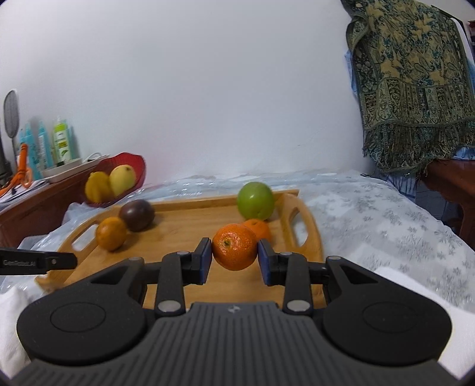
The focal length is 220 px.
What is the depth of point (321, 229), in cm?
29.8
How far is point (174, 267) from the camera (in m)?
0.08
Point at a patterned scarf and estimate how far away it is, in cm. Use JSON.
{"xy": [400, 55], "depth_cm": 44.6}
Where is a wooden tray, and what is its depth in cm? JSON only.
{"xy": [182, 221], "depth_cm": 36.0}
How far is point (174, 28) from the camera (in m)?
0.60
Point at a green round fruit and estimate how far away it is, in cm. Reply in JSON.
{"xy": [254, 197], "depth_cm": 30.7}
